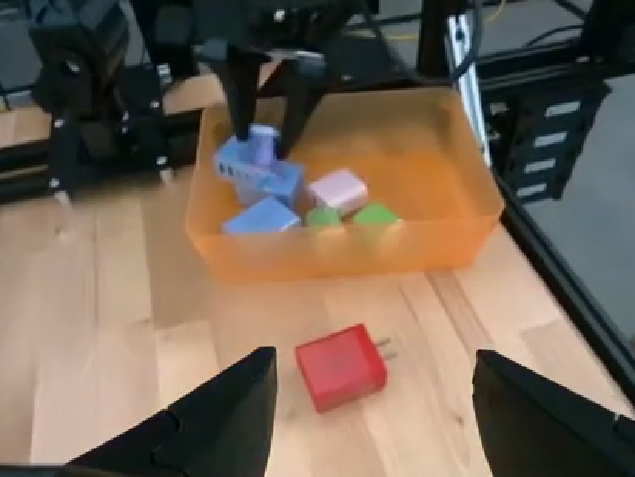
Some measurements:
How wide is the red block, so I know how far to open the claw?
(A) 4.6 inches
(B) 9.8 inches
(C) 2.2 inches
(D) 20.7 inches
C
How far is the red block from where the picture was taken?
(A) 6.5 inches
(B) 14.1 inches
B
